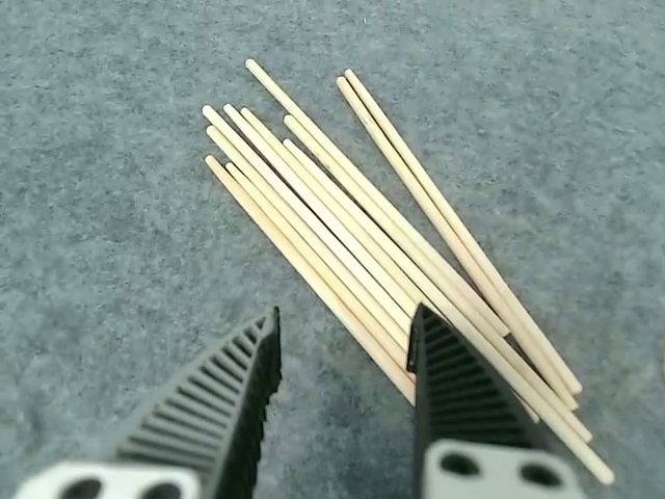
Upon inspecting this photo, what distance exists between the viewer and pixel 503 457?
2.92 inches

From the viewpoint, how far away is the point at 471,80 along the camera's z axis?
0.248 meters

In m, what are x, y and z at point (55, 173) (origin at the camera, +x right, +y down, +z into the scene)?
(-0.112, -0.030, 0.200)

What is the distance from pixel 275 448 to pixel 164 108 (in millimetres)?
159

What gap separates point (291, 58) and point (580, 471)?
22.1 cm

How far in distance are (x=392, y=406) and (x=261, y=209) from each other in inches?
3.62

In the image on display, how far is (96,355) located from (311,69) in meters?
0.170

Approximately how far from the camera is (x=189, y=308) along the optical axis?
17.3cm

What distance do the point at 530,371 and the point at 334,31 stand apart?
0.657 feet

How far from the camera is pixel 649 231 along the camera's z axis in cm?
20.9

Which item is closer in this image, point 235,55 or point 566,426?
point 566,426

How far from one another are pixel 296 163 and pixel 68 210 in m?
0.095

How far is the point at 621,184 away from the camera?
0.719ft

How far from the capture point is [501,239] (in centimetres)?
20.3

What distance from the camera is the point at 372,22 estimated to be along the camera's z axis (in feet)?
0.879

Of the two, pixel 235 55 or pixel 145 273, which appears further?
pixel 235 55

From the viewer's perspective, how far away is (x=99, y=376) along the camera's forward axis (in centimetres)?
15.9

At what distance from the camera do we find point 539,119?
0.766 ft

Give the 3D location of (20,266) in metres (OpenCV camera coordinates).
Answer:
(-0.112, 0.008, 0.177)

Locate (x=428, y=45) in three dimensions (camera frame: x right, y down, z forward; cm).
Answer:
(5.8, -10.9, 26.0)
